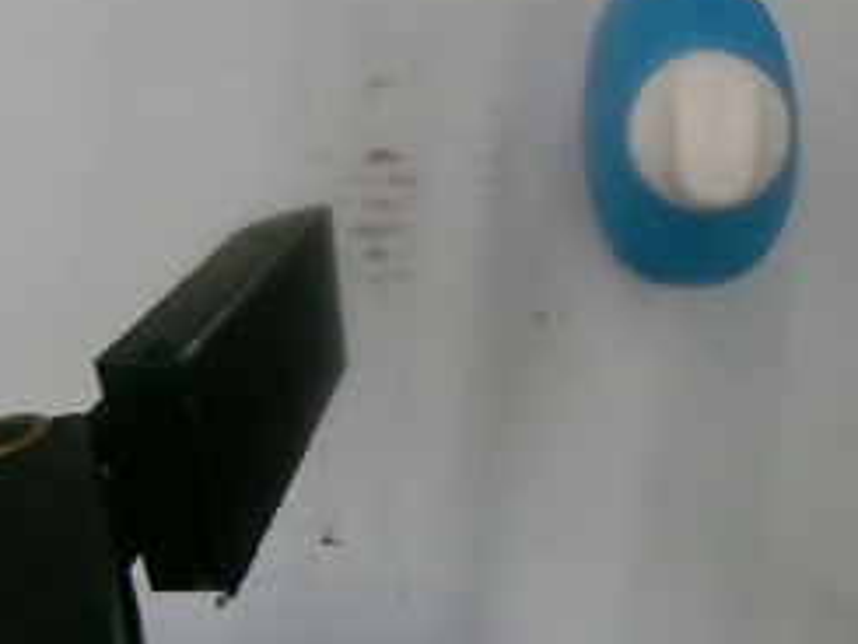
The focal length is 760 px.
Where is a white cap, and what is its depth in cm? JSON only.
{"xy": [709, 113], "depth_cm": 15.0}
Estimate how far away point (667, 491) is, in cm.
34.5
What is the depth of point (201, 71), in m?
0.354
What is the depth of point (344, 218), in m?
0.351
